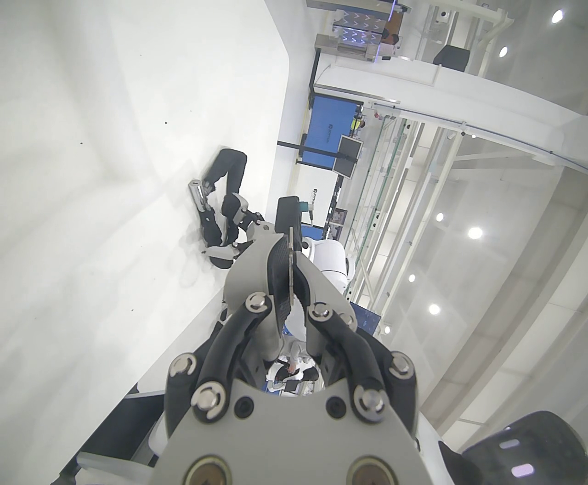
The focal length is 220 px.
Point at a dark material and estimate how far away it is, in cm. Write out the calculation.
Location: (454, 58)
Edges: (437, 53), (468, 61)
Size in pixels = √((468 - 437)² + (61 - 53)²) = 32 px
True size ≈ 44.6 cm
Distance = focal length · true size / size in pixels = 220 · 44.6 / 32 = 306.6 cm
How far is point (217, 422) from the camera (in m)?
0.055
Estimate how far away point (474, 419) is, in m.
3.494
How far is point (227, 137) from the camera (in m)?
0.392
